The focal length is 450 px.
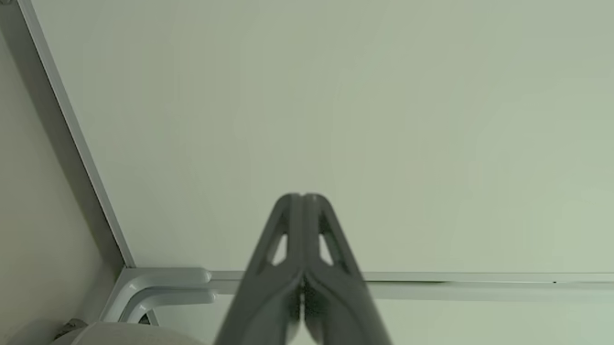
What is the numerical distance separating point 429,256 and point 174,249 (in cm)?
51.5

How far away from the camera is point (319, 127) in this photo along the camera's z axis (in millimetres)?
753

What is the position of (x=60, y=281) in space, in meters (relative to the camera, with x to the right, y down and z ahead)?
(-0.476, 0.210, 0.826)

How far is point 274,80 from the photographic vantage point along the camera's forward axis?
71.6 centimetres

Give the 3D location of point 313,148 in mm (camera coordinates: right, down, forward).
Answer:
(11, -40, 773)

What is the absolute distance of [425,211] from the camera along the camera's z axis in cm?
82.4

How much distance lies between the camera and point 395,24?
662 millimetres

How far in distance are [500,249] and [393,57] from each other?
43.2 centimetres

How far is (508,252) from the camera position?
0.857 metres

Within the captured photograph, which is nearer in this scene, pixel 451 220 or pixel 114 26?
pixel 114 26

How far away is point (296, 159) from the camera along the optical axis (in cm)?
78.6

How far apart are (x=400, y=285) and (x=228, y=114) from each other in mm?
483

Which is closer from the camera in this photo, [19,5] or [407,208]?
[19,5]

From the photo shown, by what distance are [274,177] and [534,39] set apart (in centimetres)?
45.1

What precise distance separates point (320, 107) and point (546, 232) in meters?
0.480

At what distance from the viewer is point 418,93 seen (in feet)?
2.336

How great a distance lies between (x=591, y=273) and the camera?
2.861 ft

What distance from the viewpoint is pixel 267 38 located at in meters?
0.684

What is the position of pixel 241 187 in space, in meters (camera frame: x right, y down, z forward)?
(-0.120, 0.027, 0.819)

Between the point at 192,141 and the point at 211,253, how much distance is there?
25.6cm

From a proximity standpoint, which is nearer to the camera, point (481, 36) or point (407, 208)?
point (481, 36)
